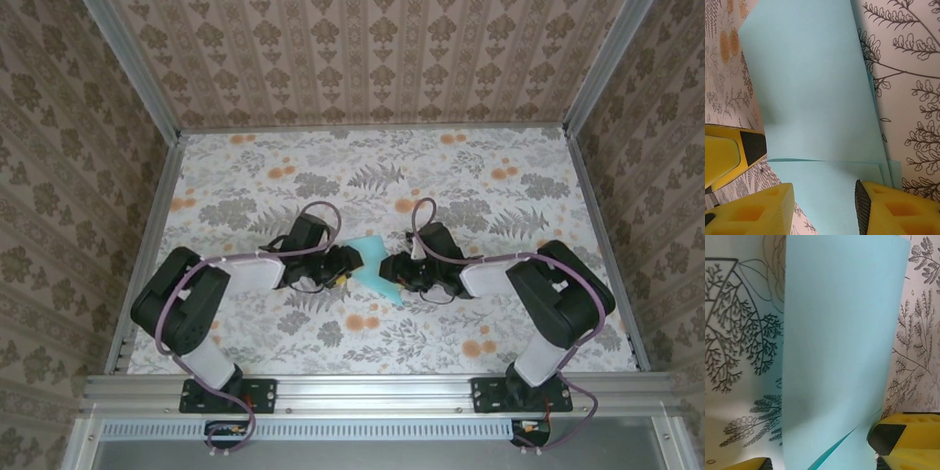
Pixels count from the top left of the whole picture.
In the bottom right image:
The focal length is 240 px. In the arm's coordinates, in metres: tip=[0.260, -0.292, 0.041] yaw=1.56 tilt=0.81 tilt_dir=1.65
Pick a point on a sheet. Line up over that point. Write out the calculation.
Sheet: pixel (836, 353)
Going straight down, the gripper lands at: (781, 438)
Gap right in the image ≈ 0.034 m
Gap up in the image ≈ 0.034 m
Image right, in the arm's axes = (cos(yaw), sin(yaw)) = (cos(1.56), sin(1.56)) = (0.011, 1.000)
Image up, in the arm's axes = (-sin(yaw), cos(yaw)) = (-1.000, 0.011)
Move = gap right × image right + gap up × image up = 0.034 × (0.011, 1.000) + 0.034 × (-1.000, 0.011) = (-0.034, 0.034) m
New position = tip + move = (0.260, -0.292) + (-0.034, 0.034) = (0.226, -0.258) m
Length of the move = √((-0.034)² + 0.034²) = 0.048 m
Lined up to begin with (within 0.02 m)? 0.048 ≥ 0.02, so no
